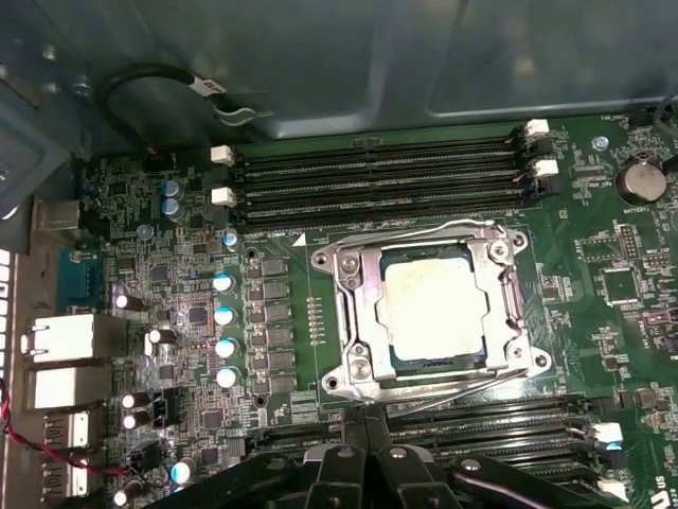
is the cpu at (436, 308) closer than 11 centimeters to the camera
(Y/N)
N
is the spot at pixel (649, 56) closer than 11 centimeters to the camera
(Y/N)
N
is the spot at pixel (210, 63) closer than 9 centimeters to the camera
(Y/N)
N
